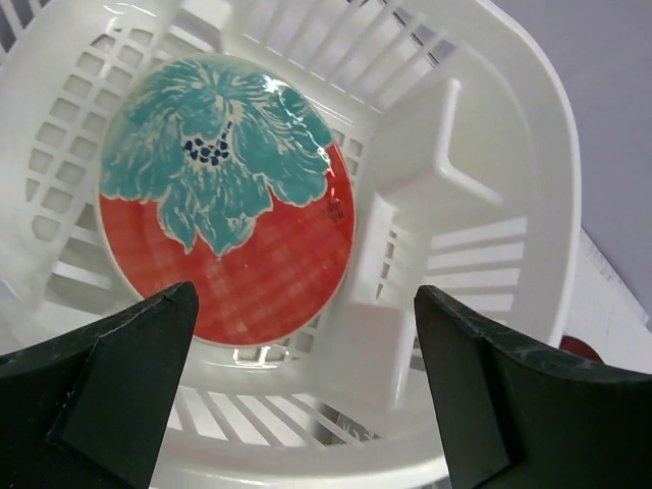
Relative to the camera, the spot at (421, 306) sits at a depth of 0.140 m.
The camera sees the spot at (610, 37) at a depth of 0.397 m.
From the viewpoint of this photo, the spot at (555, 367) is 0.072 m away.
